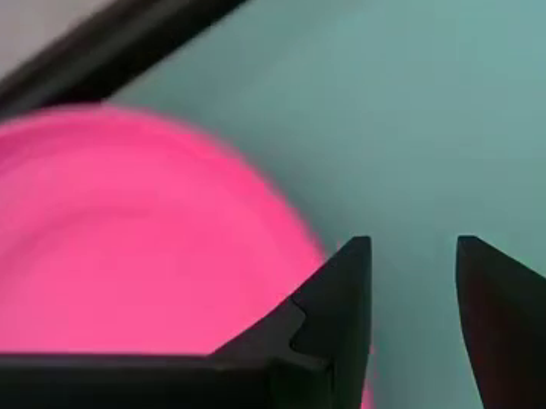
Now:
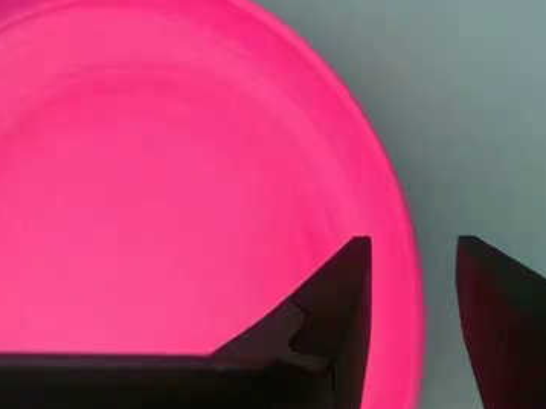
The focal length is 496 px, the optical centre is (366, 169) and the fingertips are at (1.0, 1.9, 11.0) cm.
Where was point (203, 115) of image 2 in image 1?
[183, 231]
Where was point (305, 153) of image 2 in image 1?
[272, 262]
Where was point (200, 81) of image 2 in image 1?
[181, 202]
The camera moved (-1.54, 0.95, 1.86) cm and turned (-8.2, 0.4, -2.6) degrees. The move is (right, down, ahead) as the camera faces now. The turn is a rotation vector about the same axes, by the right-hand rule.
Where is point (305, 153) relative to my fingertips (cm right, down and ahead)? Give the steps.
Match in image 1: (272, 262)
Lens distortion: small
Without the rotation = (272, 262) rotated by (8.2, -0.4, 2.6) degrees = (267, 186)
Parallax in x = 267 - 305 = -38 px
Pixels from centre = 267 - 366 = -99 px
Depth = (focal length * move right - pixels from centre * move ahead) / parallax = (496 * (-1.54) - (-99) * 1.86) / (-38) = (-763.84 - (-184.14)) / (-38) = -579.7 / (-38) = 15.3 cm
Right of the camera = (x - centre x) * depth / focal length = (305 - 366) * 15.3 / 496 = -1.9 cm
Down from the camera = (y - centre y) * depth / focal length = (153 - 169) * 15.3 / 496 = -0.5 cm
From the fingertips = (right, down, depth) - fingertips = (-1.9, -0.5, 15.3) - (1.0, 1.9, 11.0) = (-2.9, -2.4, 4.3) cm
If I closed now, would that point be between the fingertips? no
